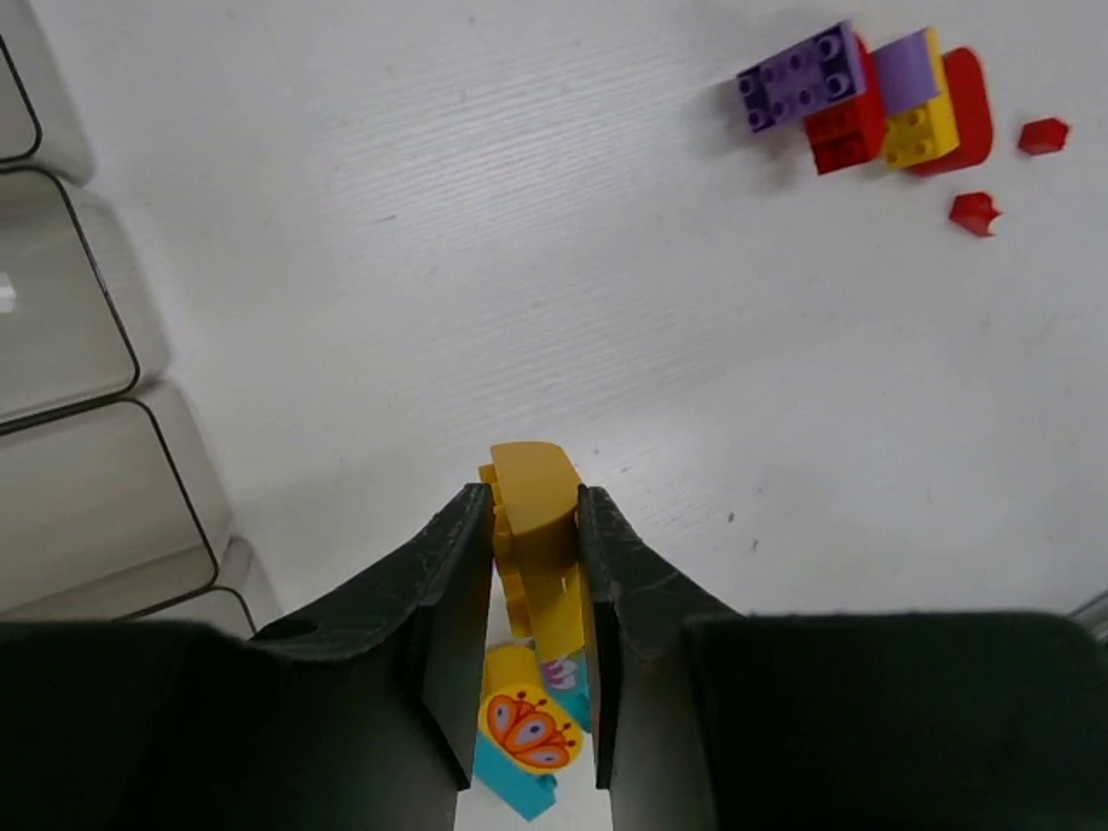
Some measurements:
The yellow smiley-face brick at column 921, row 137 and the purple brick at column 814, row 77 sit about 9.2 cm from each other.
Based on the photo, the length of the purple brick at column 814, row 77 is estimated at 6.1 cm.
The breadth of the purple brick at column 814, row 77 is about 3.0 cm.
